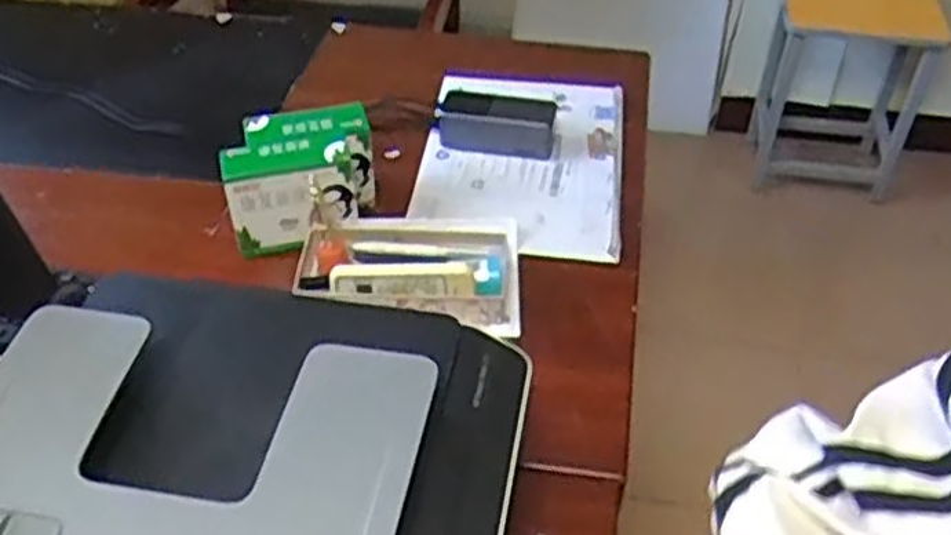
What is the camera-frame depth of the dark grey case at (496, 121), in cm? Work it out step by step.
Edge pixels: (435, 118), (553, 132)
True size across the line of sight ≈ 13.9 cm
Size in pixels = √((553 - 435)² + (132 - 118)²) = 119 px
Focal length ≈ 960 px
Depth = focal length × true size / size in pixels = 960 × 13.9 / 119 = 112.1 cm
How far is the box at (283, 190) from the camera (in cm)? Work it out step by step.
Edge pixels: (223, 190), (374, 169)
True size across the line of sight ≈ 15.9 cm
Size in pixels = √((374 - 223)² + (190 - 169)²) = 152 px
Depth = focal length × true size / size in pixels = 960 × 15.9 / 152 = 100.4 cm
